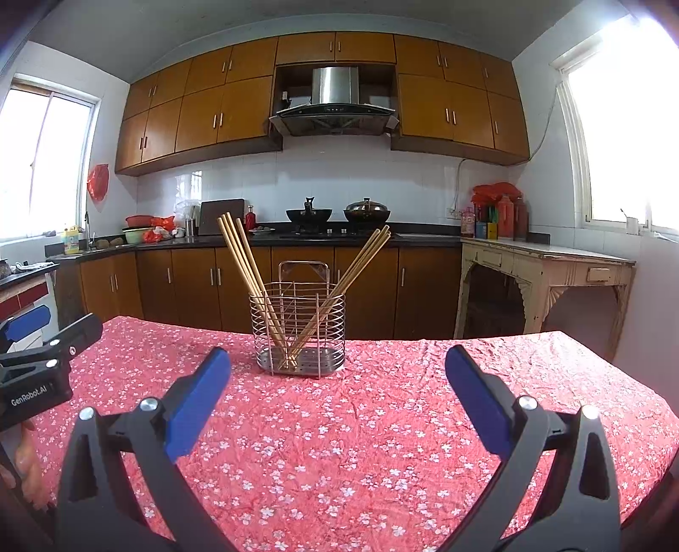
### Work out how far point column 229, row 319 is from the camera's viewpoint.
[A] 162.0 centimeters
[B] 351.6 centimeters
[A] 162.0 centimeters

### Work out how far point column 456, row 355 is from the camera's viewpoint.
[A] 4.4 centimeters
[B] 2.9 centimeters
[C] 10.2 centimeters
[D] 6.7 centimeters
[C] 10.2 centimeters

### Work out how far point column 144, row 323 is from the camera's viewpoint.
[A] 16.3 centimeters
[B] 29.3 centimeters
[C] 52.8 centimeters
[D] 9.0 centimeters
[C] 52.8 centimeters

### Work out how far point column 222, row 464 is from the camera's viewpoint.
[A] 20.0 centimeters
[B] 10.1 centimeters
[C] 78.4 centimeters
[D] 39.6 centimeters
[A] 20.0 centimeters

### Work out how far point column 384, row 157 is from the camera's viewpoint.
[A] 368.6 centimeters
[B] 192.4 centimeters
[B] 192.4 centimeters

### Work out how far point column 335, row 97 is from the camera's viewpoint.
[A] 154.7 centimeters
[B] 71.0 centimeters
[A] 154.7 centimeters

